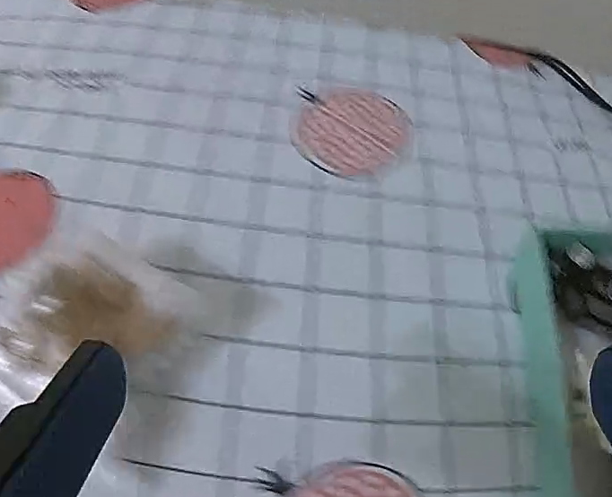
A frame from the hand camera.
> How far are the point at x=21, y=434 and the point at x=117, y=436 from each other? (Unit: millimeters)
134 mm
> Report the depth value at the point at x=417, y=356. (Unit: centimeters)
23.3 cm
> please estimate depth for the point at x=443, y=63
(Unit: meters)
0.348 m
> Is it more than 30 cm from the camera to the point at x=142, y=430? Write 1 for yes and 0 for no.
0
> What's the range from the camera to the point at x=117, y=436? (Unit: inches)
7.9 in
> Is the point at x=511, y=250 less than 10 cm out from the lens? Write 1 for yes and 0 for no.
0
